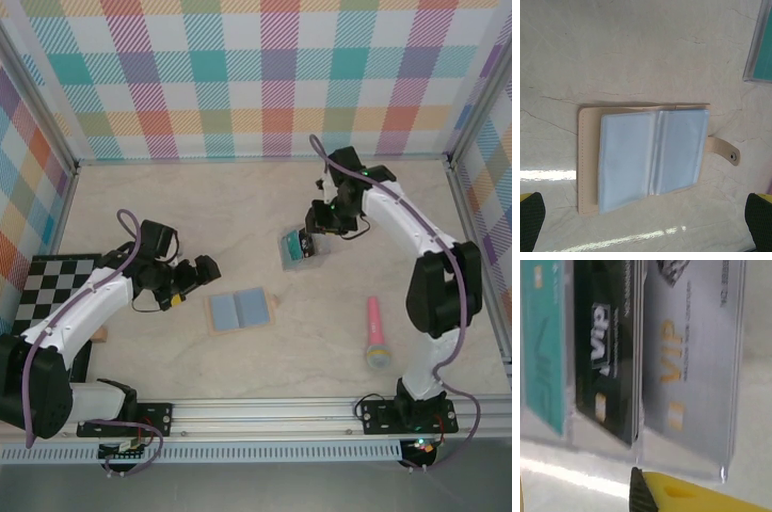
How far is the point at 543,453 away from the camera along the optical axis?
24.0 centimetres

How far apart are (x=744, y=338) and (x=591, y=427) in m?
0.090

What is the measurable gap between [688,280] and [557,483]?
15.8 centimetres

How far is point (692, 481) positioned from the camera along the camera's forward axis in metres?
0.225

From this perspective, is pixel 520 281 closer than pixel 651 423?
No

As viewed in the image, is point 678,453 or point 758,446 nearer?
point 678,453

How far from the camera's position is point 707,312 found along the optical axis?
14.4 centimetres

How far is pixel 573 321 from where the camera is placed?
0.550ft

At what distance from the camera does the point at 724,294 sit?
0.451 ft

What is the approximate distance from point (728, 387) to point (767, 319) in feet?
0.235

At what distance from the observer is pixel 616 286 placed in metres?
0.152

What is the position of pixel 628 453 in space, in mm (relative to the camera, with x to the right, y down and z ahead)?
(-8, 28, 169)

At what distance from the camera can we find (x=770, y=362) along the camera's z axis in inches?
8.12

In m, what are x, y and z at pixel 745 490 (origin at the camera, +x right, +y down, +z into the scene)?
(0.052, 0.056, 0.227)

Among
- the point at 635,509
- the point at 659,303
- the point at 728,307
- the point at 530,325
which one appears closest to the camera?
the point at 635,509

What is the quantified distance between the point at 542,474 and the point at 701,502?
0.608 ft

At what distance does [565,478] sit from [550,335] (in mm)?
105

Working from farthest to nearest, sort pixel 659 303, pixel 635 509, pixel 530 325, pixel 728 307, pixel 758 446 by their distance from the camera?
pixel 758 446, pixel 530 325, pixel 659 303, pixel 728 307, pixel 635 509

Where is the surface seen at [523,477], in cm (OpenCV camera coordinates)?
(-7.9, 5.9, 24.7)

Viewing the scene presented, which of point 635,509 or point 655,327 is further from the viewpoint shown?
point 655,327

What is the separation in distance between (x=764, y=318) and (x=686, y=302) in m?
0.066

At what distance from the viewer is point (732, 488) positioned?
228 millimetres

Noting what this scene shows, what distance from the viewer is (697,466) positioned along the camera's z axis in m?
0.160
